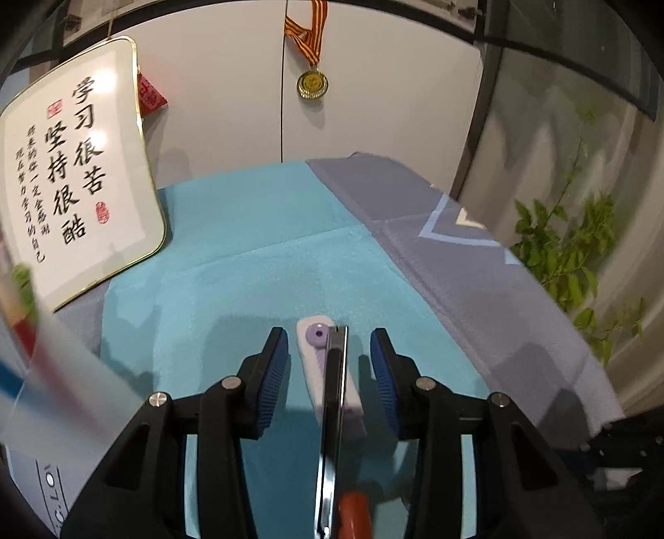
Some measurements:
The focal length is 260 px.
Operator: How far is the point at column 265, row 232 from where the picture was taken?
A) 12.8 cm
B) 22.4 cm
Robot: B) 22.4 cm
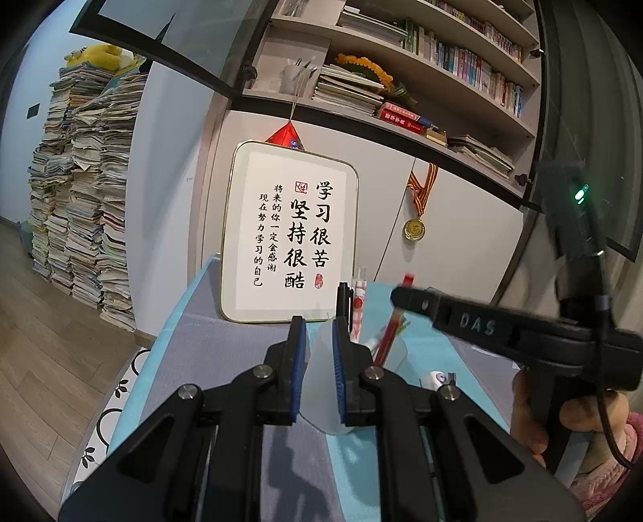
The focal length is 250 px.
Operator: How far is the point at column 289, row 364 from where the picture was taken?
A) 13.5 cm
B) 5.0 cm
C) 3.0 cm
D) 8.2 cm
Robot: D) 8.2 cm
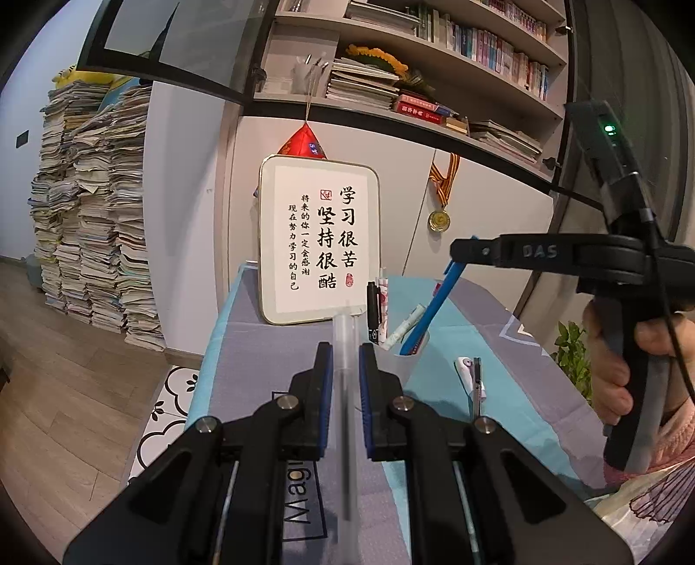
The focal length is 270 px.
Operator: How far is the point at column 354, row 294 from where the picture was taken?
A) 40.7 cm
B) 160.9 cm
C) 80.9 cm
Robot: A) 40.7 cm
